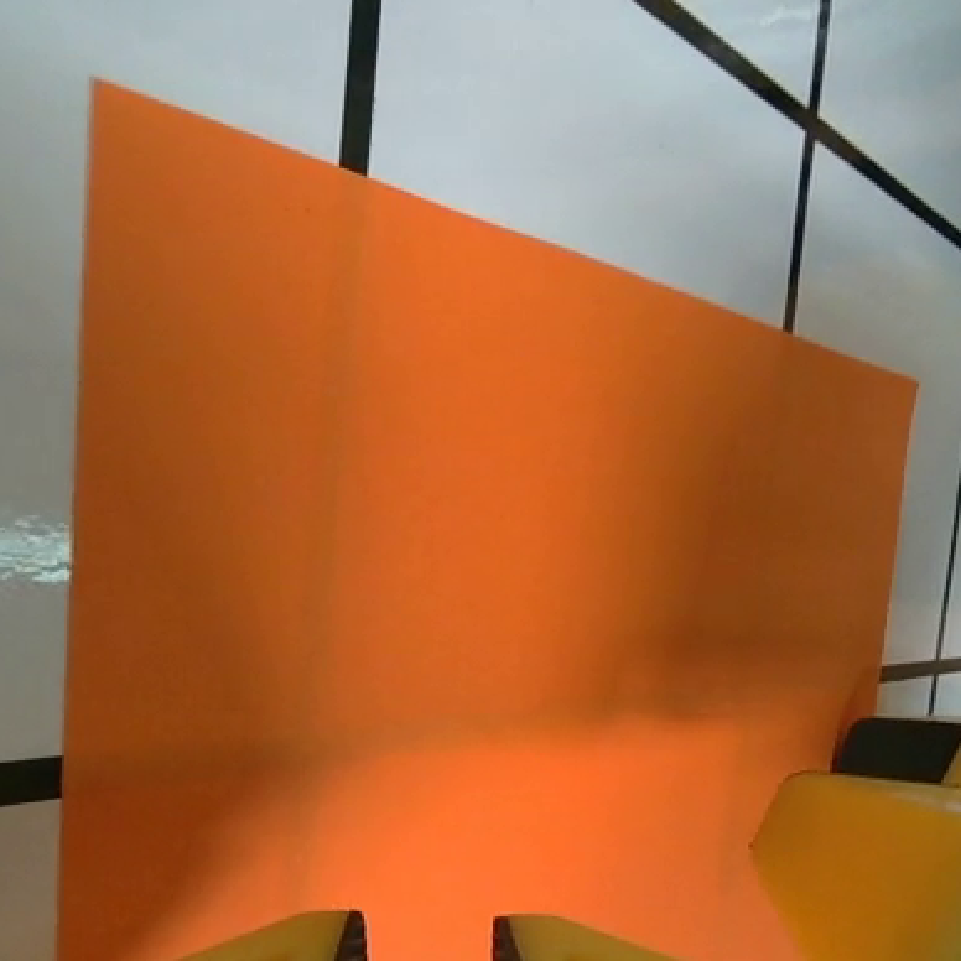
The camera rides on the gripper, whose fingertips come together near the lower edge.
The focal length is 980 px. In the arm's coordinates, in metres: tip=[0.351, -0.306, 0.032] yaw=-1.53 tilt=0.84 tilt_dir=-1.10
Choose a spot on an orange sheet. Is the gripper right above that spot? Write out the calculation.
Orange sheet: at (484, 546)
Going straight down, the gripper lands at: (288, 887)
Offset right in the image ≈ 0.031 m
Offset up in the image ≈ 0.037 m
Image right, in the arm's axes = (cos(yaw), sin(yaw)) = (cos(-1.53), sin(-1.53)) = (0.041, -0.999)
Image up, in the arm's axes = (-sin(yaw), cos(yaw)) = (0.999, 0.041)
Move = offset right × image right + offset up × image up = 0.031 × (0.041, -0.999) + 0.037 × (0.999, 0.041) = (0.038, -0.029) m
Target = tip + move = (0.351, -0.306) + (0.038, -0.029) = (0.389, -0.335) m
Distance to move = √(0.038² + (-0.029)²) = 0.048 m
Lined up (within 0.02 m)? 0.048 ≥ 0.02, so no
